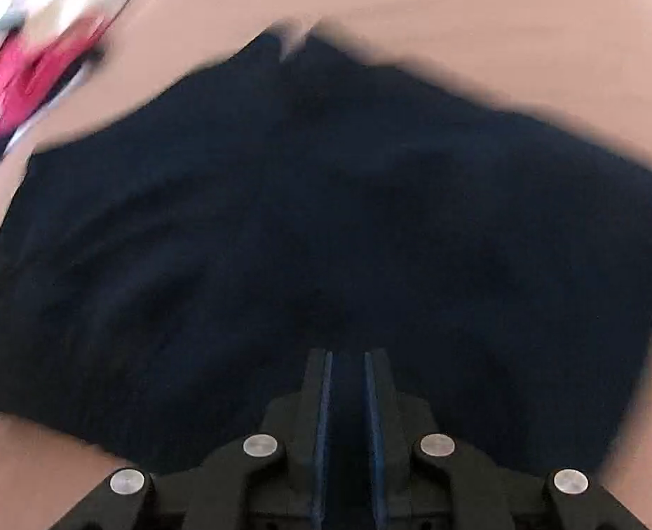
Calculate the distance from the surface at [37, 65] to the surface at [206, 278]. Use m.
0.383 m
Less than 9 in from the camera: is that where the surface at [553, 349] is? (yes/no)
yes
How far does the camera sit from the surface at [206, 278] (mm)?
200 mm
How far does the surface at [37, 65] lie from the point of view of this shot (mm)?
361 mm
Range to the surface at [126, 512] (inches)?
2.4 in
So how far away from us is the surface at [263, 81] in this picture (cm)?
26.4 cm
